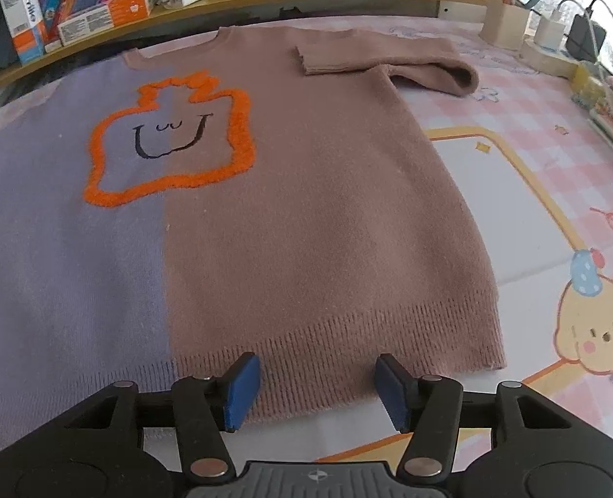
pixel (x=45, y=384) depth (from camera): 14.6 cm
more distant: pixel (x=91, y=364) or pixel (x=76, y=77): Pixel (x=76, y=77)
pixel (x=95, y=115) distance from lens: 30.6 cm
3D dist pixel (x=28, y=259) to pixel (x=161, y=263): 12.3 cm
